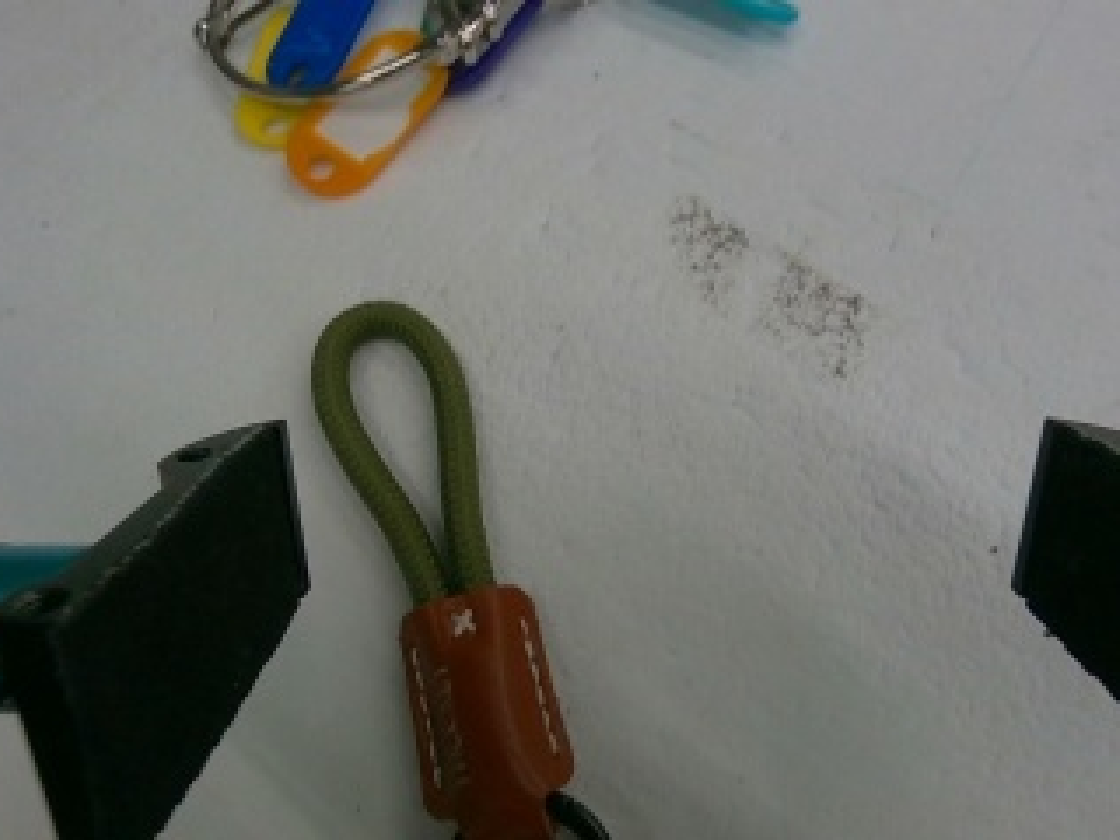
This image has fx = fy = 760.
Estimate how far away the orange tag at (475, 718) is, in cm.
12.6
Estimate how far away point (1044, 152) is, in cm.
18.0
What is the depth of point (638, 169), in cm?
17.8
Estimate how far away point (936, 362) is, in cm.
15.7
